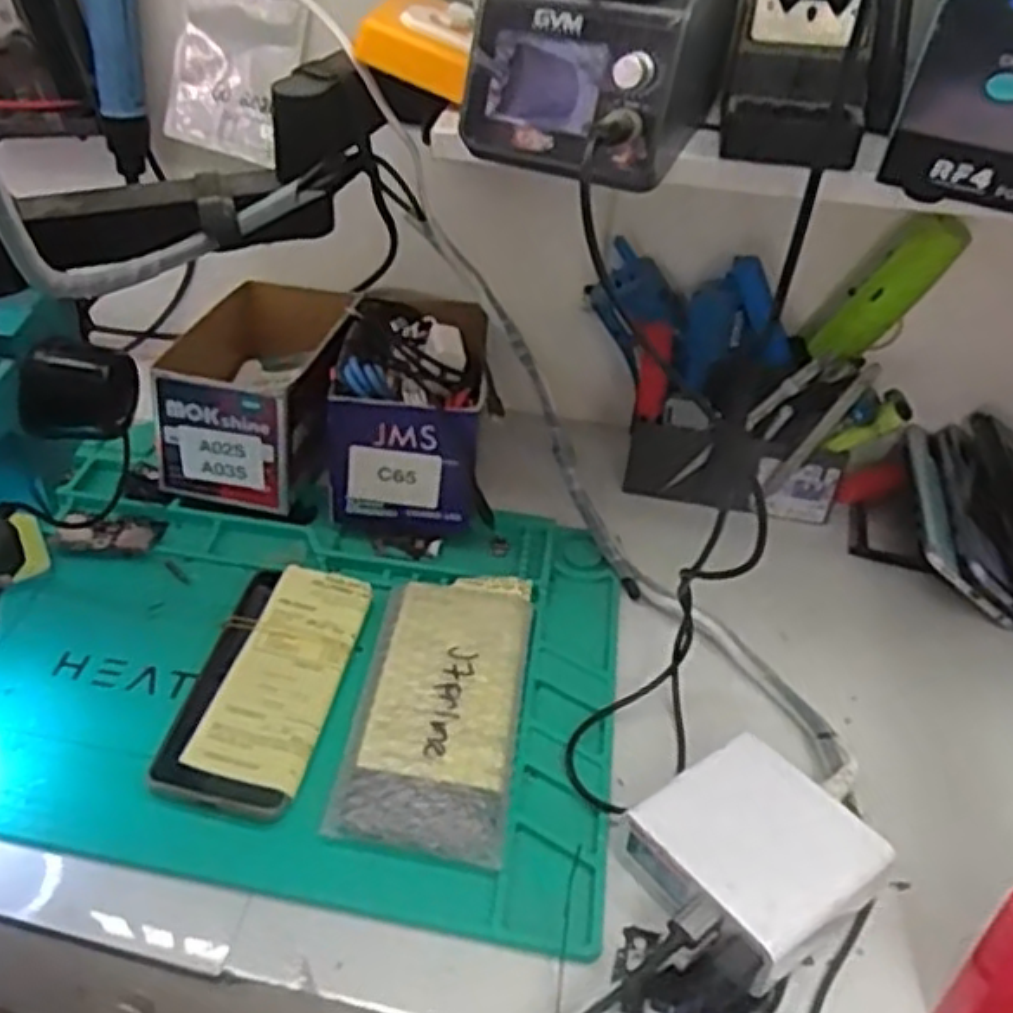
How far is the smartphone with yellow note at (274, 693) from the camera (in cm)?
56.3
